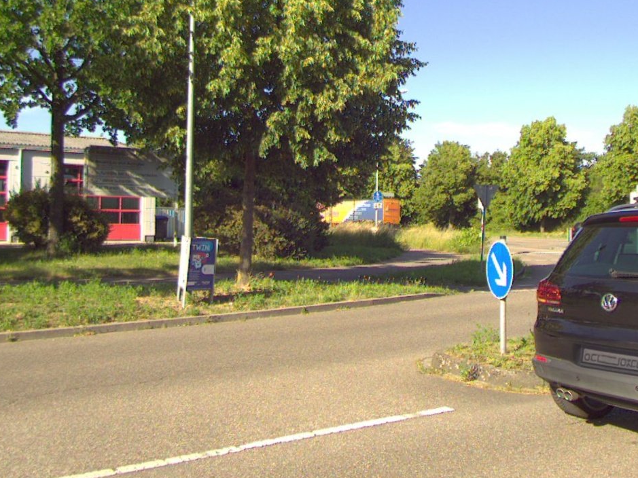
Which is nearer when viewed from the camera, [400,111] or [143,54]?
[143,54]

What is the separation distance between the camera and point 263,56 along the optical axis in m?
11.9

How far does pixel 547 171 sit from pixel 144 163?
5265cm

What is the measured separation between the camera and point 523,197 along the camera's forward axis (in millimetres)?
70230

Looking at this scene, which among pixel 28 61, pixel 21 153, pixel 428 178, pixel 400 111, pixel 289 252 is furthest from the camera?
pixel 428 178

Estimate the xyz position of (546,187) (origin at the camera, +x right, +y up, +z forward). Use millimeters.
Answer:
(23141, 5067, 68175)

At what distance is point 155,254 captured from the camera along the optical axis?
63.5 ft

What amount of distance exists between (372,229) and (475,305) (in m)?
22.0

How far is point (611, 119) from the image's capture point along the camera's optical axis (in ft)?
205

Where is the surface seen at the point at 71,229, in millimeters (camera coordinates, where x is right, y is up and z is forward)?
(-7334, 272, 19733)

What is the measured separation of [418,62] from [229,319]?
6.25 metres

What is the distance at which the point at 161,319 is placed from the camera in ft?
34.4

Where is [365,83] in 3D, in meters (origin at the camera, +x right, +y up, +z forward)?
(0.87, 2.75, 12.26)

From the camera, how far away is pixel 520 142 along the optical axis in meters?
71.0

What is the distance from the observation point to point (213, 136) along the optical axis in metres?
13.5

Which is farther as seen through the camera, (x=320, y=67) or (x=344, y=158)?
(x=344, y=158)

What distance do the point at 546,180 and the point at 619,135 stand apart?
924 centimetres

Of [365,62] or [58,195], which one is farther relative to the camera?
[58,195]

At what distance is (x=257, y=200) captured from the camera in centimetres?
2238

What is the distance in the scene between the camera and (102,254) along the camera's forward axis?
1910cm

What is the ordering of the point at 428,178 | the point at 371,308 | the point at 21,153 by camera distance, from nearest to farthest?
the point at 371,308, the point at 21,153, the point at 428,178

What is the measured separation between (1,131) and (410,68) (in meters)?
26.0

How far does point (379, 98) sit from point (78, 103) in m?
11.3
